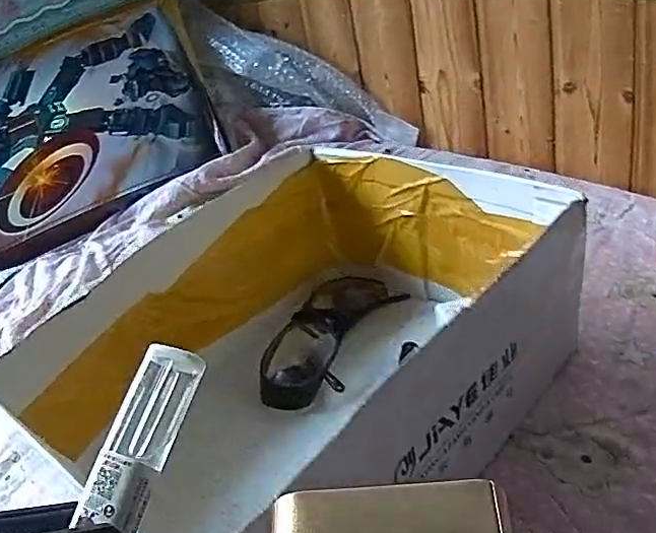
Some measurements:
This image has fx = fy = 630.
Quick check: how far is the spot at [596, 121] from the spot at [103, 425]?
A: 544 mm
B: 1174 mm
A
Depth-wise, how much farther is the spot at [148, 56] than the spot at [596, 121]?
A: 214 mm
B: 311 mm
A
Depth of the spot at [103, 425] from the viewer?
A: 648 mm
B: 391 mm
B
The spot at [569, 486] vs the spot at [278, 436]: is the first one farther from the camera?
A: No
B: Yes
A
